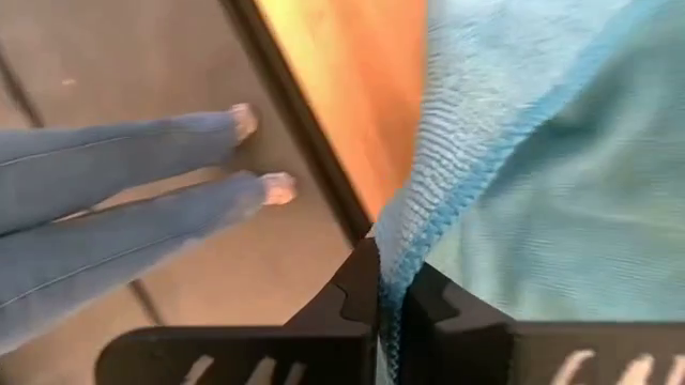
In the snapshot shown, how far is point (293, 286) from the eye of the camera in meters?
1.142

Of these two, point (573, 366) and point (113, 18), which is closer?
point (573, 366)

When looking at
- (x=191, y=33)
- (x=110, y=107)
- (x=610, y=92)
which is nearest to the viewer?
(x=610, y=92)

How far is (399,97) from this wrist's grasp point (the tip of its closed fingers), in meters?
0.107

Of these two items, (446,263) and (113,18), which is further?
(113,18)

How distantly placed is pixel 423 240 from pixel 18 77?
1.665m

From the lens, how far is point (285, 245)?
1.093 m

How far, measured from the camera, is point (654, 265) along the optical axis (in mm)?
155

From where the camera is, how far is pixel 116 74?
41.67 inches

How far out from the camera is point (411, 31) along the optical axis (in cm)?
17.7

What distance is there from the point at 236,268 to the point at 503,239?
1.132m

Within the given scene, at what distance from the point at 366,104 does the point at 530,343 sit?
0.564 ft

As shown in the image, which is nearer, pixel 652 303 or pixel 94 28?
pixel 652 303

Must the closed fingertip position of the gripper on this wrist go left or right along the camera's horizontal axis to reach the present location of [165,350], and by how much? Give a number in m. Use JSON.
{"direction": "left", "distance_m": 0.029}

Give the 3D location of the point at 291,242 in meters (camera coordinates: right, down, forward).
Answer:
(-0.174, 0.149, 1.079)

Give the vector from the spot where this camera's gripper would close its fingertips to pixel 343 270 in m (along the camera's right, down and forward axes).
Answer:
(-0.012, -0.001, -0.029)

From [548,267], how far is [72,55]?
1.428 m

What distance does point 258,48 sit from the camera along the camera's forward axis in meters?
0.204

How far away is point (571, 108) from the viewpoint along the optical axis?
0.489 feet

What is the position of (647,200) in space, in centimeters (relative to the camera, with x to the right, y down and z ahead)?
(13.0, 0.3, 14.9)

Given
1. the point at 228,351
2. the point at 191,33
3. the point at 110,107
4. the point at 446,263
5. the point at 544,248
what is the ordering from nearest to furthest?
the point at 228,351
the point at 544,248
the point at 446,263
the point at 191,33
the point at 110,107

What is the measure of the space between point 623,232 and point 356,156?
5.31 inches

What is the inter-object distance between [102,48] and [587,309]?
133.1 centimetres

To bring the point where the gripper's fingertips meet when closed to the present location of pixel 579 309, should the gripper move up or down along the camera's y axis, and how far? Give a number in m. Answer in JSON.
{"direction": "down", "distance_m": 0.039}

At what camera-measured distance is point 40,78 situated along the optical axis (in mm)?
1168

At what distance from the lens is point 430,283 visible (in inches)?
2.90

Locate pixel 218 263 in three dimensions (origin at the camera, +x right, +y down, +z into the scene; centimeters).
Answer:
(-44.7, 24.1, 120.1)
